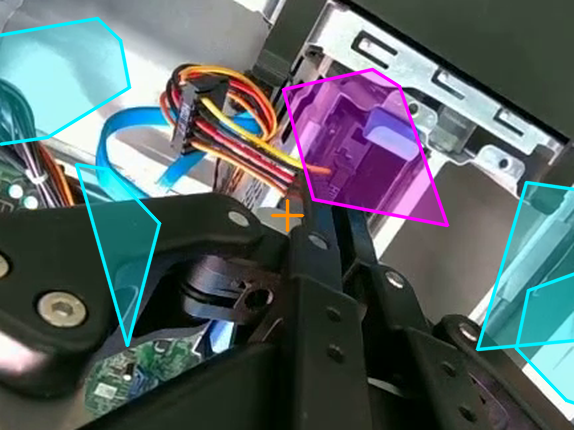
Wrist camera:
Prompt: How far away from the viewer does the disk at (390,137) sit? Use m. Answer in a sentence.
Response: From the lens, the disk at (390,137) is about 0.155 m away.

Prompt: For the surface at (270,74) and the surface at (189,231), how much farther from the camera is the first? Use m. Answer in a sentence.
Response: The depth offset of the surface at (270,74) relative to the surface at (189,231) is 0.034 m.

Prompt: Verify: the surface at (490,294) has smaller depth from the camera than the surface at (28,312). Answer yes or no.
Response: No.

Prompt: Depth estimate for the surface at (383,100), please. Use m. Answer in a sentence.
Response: The distance between the lens and the surface at (383,100) is 0.155 m.

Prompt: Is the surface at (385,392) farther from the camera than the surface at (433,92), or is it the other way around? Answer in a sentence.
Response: For the surface at (385,392) versus the surface at (433,92), the deeper object is the surface at (433,92).

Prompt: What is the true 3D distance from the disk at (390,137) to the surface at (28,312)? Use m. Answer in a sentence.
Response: In the real scene, the disk at (390,137) and the surface at (28,312) are separated by 0.113 m, point to point.

